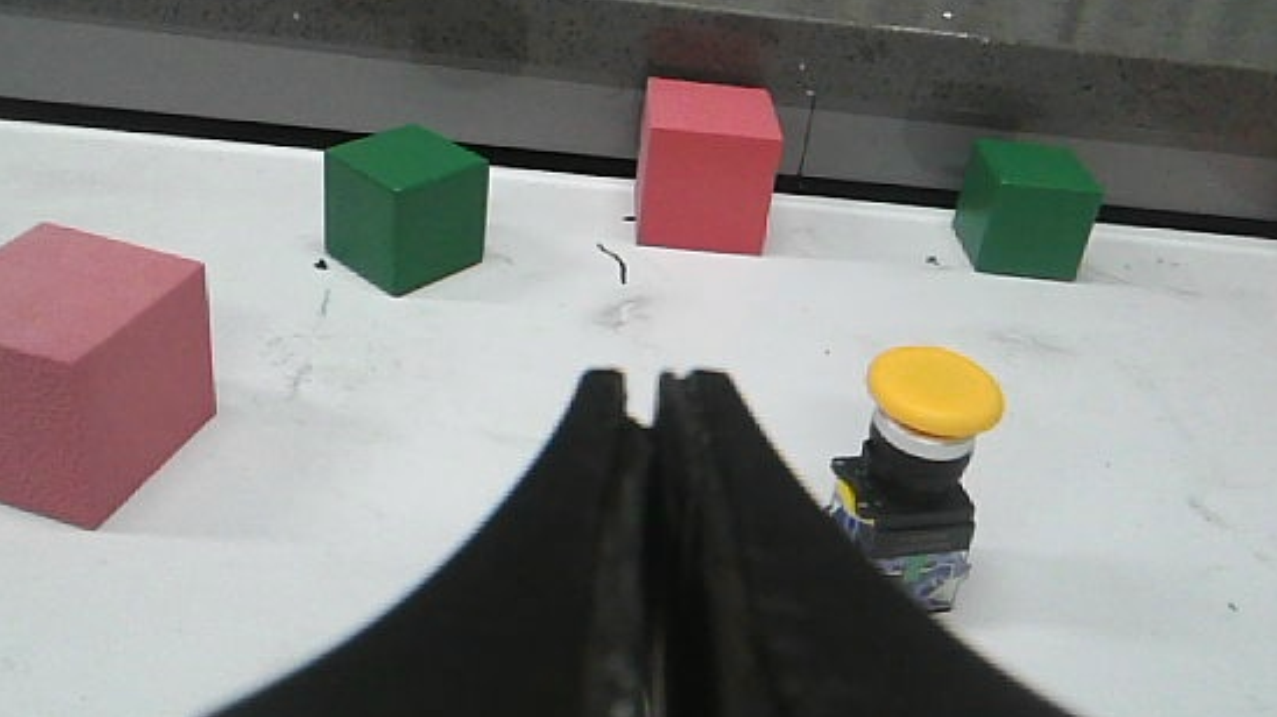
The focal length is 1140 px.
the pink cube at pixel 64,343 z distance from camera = 0.317 m
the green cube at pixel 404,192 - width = 0.066 m
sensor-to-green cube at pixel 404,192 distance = 0.447 m
